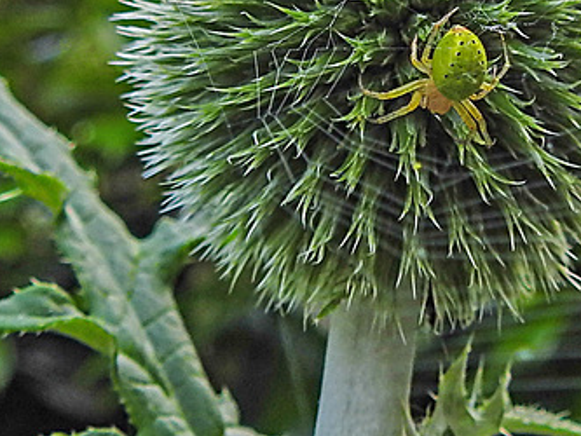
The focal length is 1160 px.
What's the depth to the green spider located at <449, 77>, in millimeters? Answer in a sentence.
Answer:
Seen from the camera, the green spider located at <449, 77> lies at a depth of 90 millimeters.
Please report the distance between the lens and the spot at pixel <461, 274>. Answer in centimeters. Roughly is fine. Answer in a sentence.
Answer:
The range from the camera to the spot at pixel <461, 274> is 10 centimeters.
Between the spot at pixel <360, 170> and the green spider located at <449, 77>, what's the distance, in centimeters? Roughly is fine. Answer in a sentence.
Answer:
The 3D distance between the spot at pixel <360, 170> and the green spider located at <449, 77> comes to 1 centimeter.
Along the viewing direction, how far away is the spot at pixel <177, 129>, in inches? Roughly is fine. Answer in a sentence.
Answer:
Measured from the camera, the spot at pixel <177, 129> is 4 inches away.
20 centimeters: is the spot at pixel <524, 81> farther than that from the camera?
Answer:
no
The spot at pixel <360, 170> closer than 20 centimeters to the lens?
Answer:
yes
